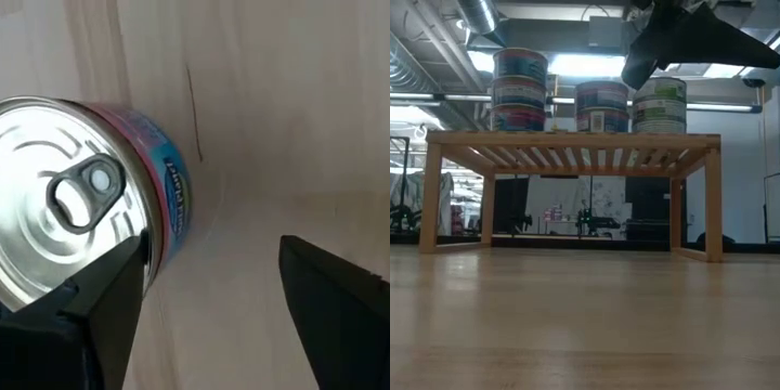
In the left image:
does the gripper need to shift left to line up with the pull-tab lid seen at (x=55, y=206)
Yes or no? Yes
by how far is the pull-tab lid seen at (x=55, y=206) above or below the gripper axis in the wrist cam image
Tell me briefly. Approximately 14mm up.
Along the tool's pointing axis, how far past the tip is the pull-tab lid seen at (x=55, y=206)? Tell me briefly. Something like 6mm.
